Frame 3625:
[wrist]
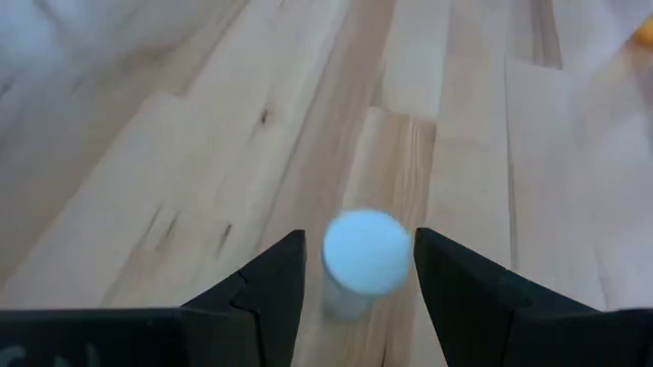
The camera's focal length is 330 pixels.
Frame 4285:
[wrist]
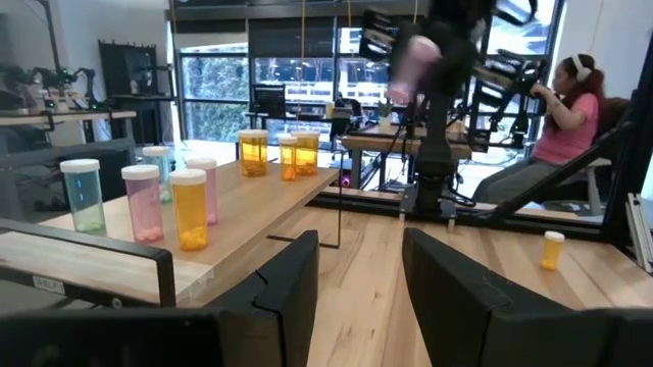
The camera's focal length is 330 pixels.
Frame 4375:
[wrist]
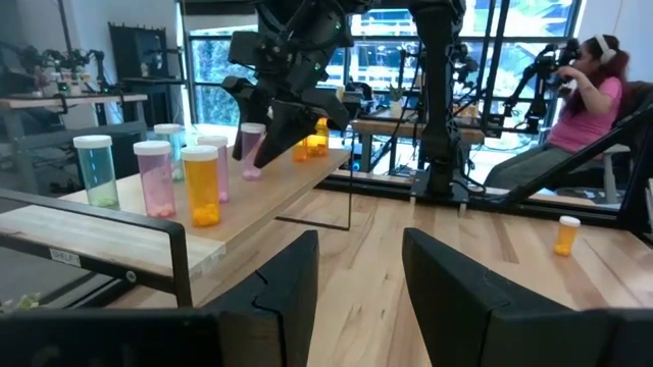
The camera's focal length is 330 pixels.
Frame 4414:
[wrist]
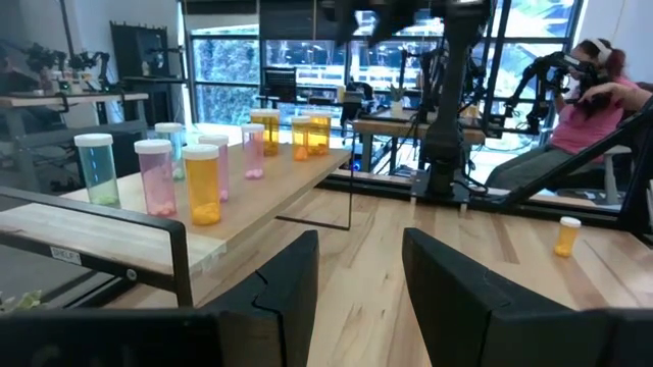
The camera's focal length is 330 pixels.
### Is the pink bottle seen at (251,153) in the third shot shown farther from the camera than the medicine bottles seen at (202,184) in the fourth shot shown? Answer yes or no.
yes

